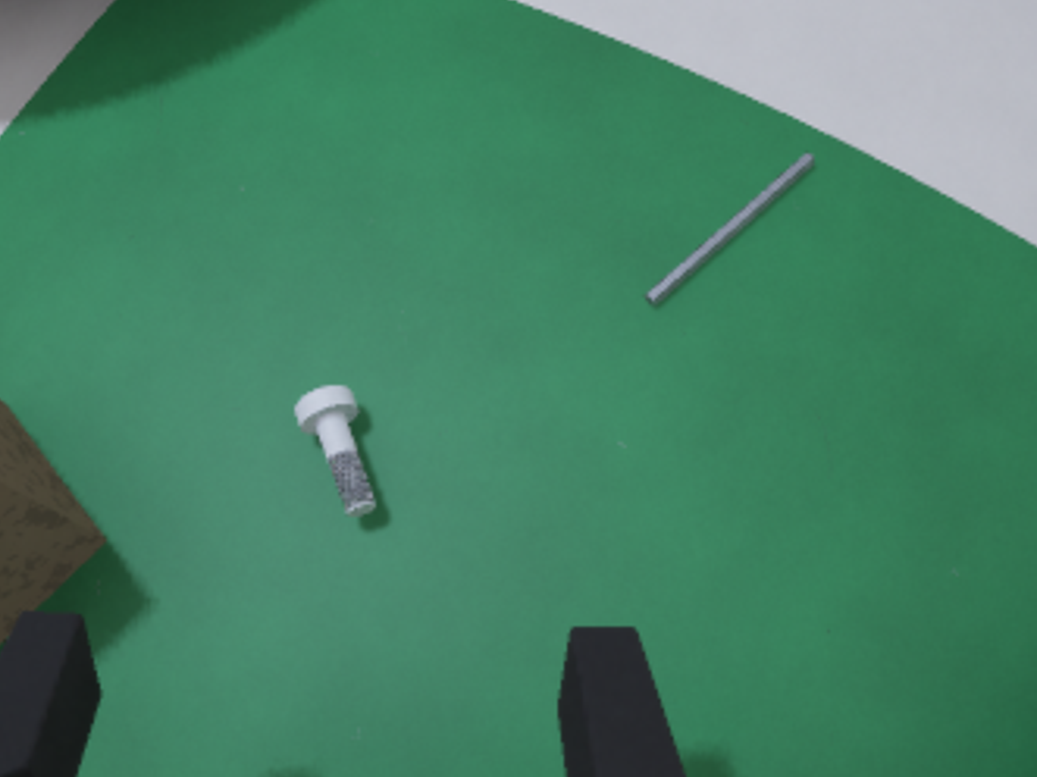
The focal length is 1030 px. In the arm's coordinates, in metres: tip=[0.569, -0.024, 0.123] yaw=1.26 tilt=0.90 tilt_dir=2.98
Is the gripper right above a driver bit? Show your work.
Driver bit: at (728, 230)
Going straight down, the gripper lands at: (393, 697)
Error right in the picture ~ 0.066 m
Error up in the picture ~ 0.089 m
Picture right, in the arm's axes = (cos(yaw), sin(yaw)) = (cos(1.26), sin(1.26)) = (0.306, 0.952)
Picture up, in the arm's axes = (-sin(yaw), cos(yaw)) = (-0.952, 0.306)
Move = error right * picture right + error up * picture up = 0.066 * (0.306, 0.952) + 0.089 * (-0.952, 0.306) = (-0.065, 0.090) m
Target = tip + move = (0.569, -0.024) + (-0.065, 0.090) = (0.504, 0.066) m
Distance to move = sqrt((-0.065)**2 + 0.090**2) = 0.111 m
Lined up (within 0.02 m)? 0.111 >= 0.02, so no
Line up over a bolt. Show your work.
Bolt: at (336, 443)
Going straight down, the gripper lands at: (393, 697)
Error right in the picture ~ -0.011 m
Error up in the picture ~ 0.046 m
Picture right, in the arm's axes = (cos(yaw), sin(yaw)) = (cos(1.26), sin(1.26)) = (0.306, 0.952)
Picture up, in the arm's axes = (-sin(yaw), cos(yaw)) = (-0.952, 0.306)
Move = error right * picture right + error up * picture up = -0.011 * (0.306, 0.952) + 0.046 * (-0.952, 0.306) = (-0.047, 0.004) m
Target = tip + move = (0.569, -0.024) + (-0.047, 0.004) = (0.522, -0.020) m
Distance to move = sqrt((-0.047)**2 + 0.004**2) = 0.047 m
Lined up already (within 0.02 m)? 0.047 >= 0.02, so no
